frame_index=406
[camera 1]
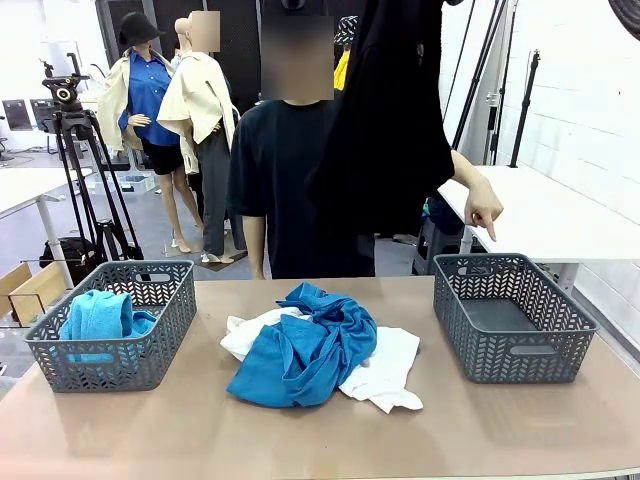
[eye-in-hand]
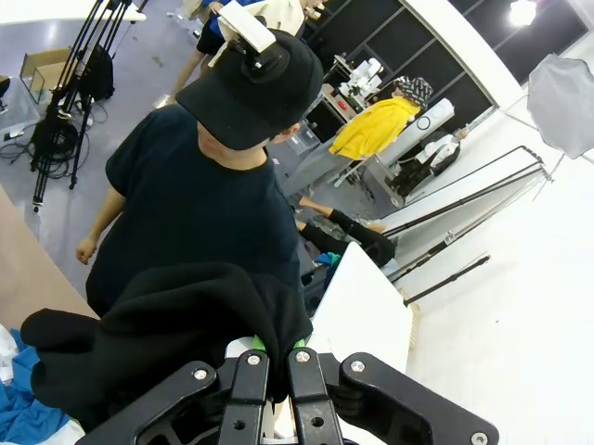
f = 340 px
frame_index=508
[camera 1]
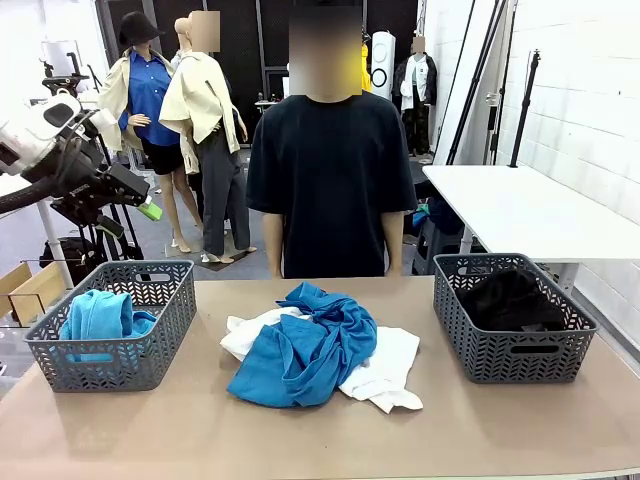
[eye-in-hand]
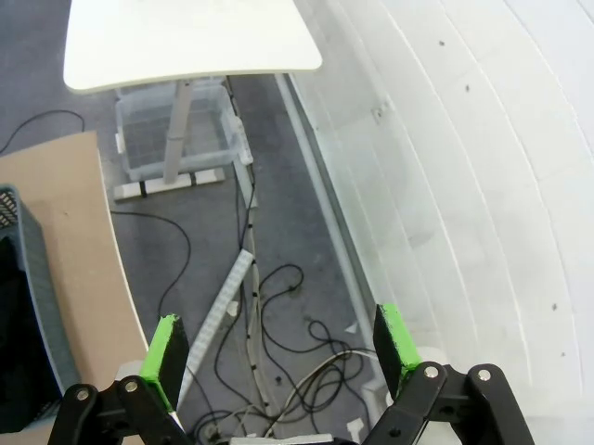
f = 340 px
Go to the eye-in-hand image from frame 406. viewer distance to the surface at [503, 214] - 8.7ft
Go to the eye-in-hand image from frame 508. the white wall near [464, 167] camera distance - 3.2ft
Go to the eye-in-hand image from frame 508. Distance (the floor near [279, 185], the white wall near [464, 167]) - 2.9ft
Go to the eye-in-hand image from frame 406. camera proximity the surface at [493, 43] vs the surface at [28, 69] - The surface at [28, 69]
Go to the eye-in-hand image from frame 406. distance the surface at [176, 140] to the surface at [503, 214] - 9.6ft
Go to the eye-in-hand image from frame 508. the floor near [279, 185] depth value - 5.3ft
